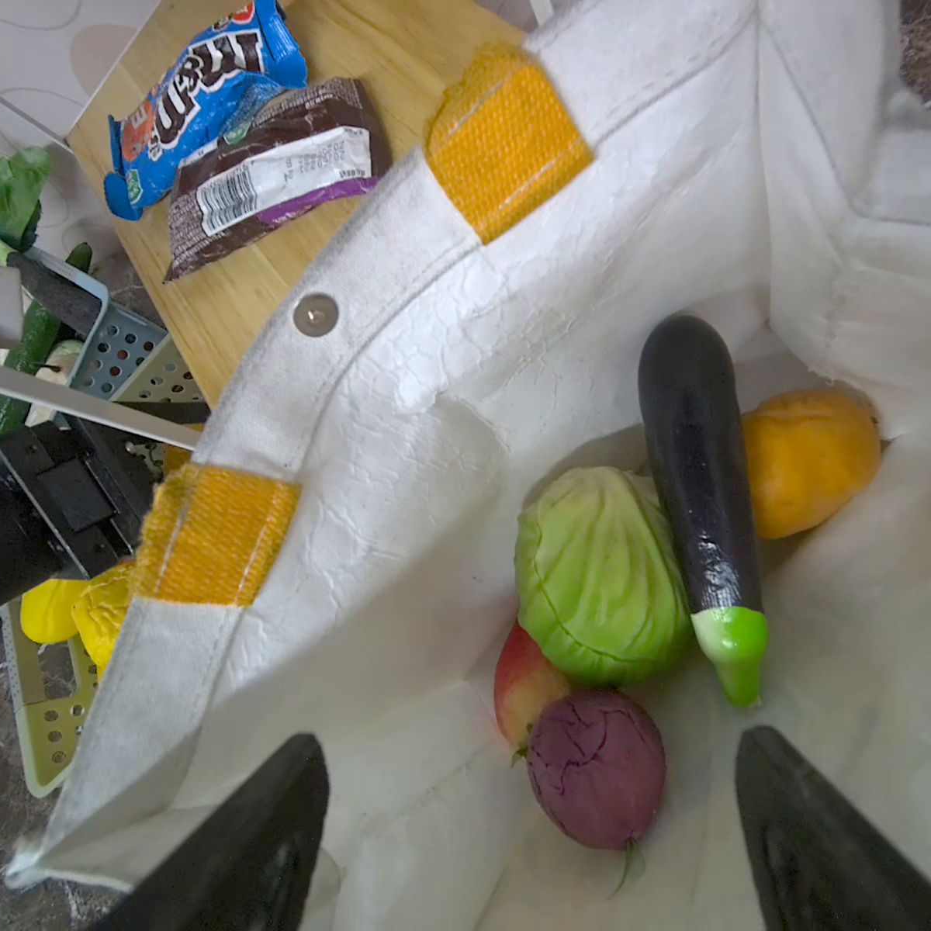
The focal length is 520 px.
will need to grip the green cabbage at column 603, row 609, how wide is it
No need to be exact.
Around 7 cm across.
Can I get the width of the dark eggplant at column 686, row 373? No need to be exact.
3 cm, roughly.
Between the apple at column 531, row 683 and the dark eggplant at column 686, row 373, which is at greater depth?
the apple
Camera-to-green cabbage at column 603, row 609 range? No need to be exact.
I'd say 22 cm.
